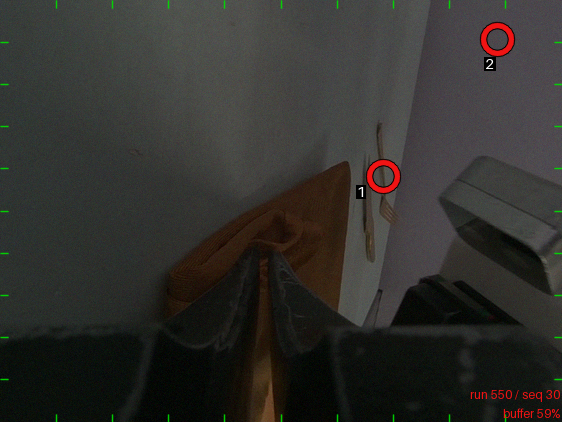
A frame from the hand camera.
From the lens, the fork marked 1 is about 44 cm away.
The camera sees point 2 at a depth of 56 cm.
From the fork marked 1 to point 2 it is 31 cm.
